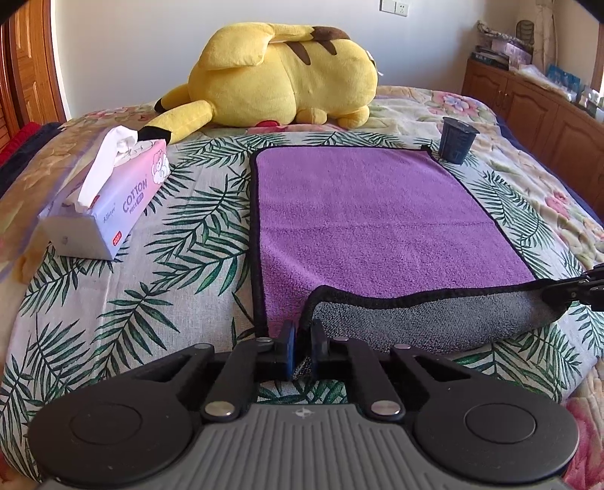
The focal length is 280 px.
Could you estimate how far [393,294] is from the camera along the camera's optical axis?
0.207 m

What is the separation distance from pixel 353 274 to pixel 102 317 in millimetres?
206

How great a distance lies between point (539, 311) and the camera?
18.8cm

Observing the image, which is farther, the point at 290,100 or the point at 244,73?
the point at 290,100

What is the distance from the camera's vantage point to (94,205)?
0.613 ft

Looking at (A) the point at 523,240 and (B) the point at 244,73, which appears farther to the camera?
(B) the point at 244,73

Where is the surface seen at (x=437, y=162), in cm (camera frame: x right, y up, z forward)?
(21.1, 15.8, 39.3)

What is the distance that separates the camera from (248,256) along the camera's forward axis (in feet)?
0.751

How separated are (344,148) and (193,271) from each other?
291 mm

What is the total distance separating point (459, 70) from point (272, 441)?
6.762 ft

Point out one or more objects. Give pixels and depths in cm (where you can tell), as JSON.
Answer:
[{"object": "yellow plush toy", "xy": [279, 75], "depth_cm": 44.1}, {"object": "wooden cabinet", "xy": [536, 109]}, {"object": "dark blue cup", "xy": [457, 140], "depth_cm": 37.9}, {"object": "tissue box", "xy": [110, 200], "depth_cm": 20.1}, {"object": "purple towel", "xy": [362, 215], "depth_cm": 27.4}]

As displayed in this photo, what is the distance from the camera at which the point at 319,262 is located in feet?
0.740

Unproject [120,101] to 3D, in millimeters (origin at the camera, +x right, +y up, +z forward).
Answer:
(-1061, 919, 1160)

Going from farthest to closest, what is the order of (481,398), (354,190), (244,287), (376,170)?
(376,170), (354,190), (244,287), (481,398)

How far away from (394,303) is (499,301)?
104mm

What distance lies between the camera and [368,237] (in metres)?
0.252

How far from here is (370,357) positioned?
8.7cm

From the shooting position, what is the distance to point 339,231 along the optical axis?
254 mm
